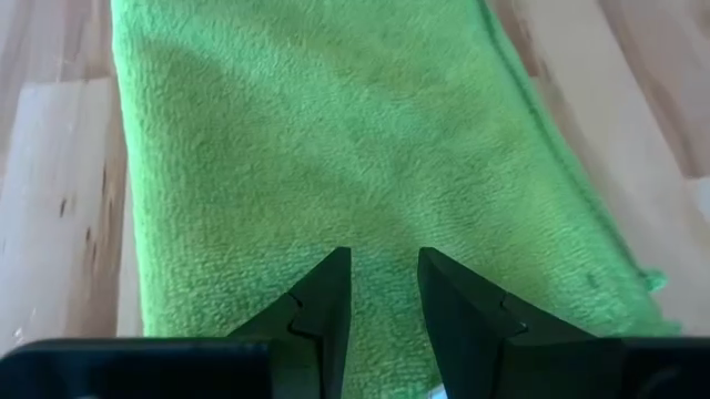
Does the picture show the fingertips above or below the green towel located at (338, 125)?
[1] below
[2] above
1
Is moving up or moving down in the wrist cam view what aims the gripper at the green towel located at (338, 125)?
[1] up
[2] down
1
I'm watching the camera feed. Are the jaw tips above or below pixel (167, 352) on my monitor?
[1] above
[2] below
1
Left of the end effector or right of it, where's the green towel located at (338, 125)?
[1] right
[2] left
2
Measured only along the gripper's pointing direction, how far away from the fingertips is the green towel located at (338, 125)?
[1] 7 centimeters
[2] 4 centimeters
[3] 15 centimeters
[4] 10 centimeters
2
